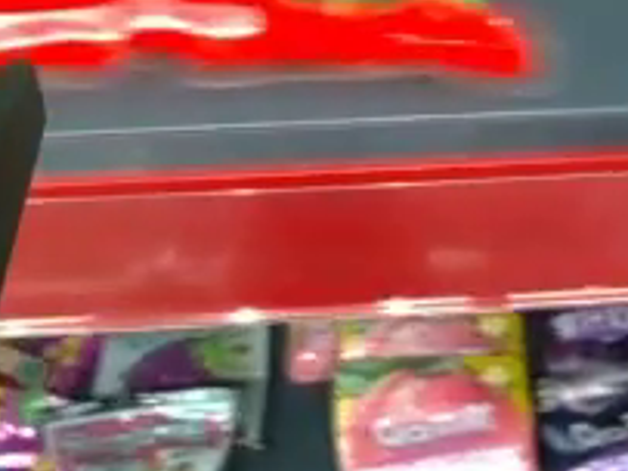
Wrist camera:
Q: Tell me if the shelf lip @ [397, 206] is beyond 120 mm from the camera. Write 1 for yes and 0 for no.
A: 1
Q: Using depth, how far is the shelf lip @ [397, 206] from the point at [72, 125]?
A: Roughly 76 mm
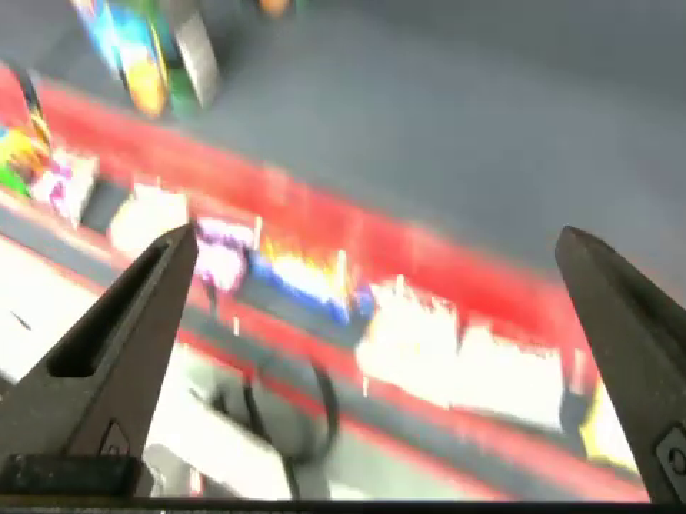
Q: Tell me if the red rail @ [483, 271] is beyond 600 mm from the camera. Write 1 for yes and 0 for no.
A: 0
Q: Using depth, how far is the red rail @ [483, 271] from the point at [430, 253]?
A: Roughly 29 mm
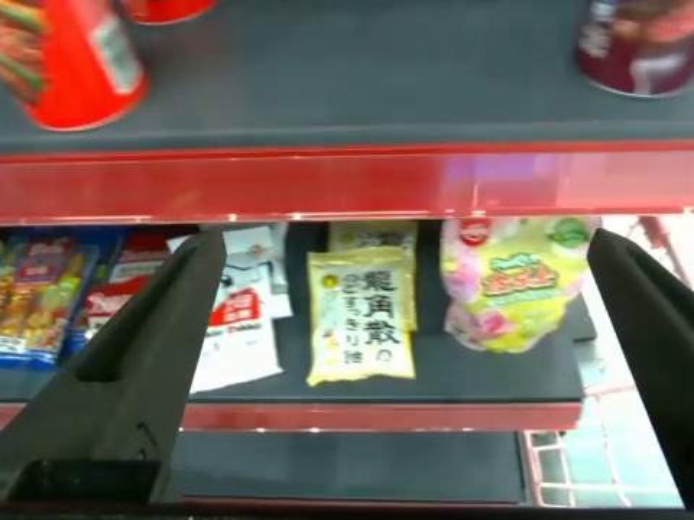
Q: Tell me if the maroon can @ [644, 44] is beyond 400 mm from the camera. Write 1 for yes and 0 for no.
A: 0
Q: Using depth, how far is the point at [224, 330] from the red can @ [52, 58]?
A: Roughly 431 mm
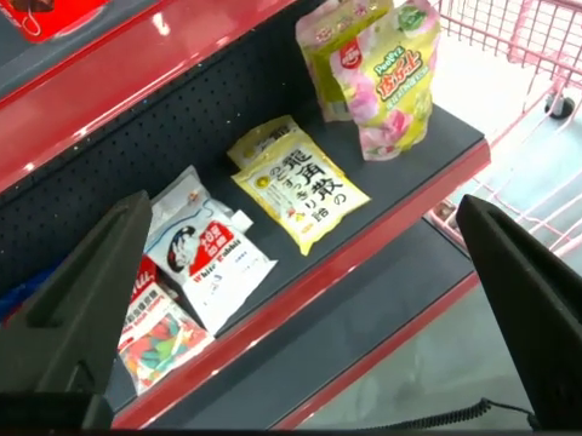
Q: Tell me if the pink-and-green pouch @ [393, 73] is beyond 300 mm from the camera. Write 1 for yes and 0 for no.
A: 1
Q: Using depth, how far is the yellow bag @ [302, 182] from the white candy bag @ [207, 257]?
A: Roughly 185 mm
